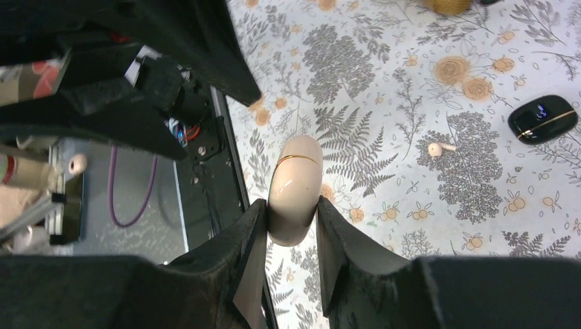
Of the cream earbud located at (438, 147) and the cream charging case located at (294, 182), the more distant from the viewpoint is the cream earbud.
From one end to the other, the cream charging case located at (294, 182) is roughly 5.5 cm.
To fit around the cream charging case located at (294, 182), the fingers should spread 2.2 cm.
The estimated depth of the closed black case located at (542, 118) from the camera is 30.0 cm.
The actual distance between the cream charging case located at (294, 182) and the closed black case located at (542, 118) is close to 31.4 cm.
